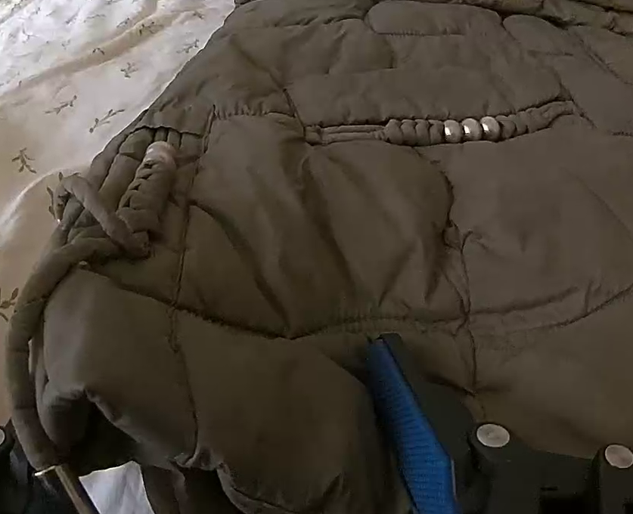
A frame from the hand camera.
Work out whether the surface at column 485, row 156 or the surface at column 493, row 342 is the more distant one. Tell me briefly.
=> Probably the surface at column 485, row 156.
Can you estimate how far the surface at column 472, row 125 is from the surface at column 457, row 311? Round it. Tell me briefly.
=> Around 4 in.
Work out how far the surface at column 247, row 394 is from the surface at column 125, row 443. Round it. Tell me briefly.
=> About 1 in, straight-line.
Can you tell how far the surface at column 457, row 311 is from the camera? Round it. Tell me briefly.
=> The surface at column 457, row 311 sits about 5 in away.
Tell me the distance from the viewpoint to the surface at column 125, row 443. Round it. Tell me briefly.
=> It's about 3 in away.
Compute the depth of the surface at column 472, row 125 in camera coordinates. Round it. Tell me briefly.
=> It's 7 in away.
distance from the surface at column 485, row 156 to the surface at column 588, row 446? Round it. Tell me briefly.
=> Estimated: 5 in.
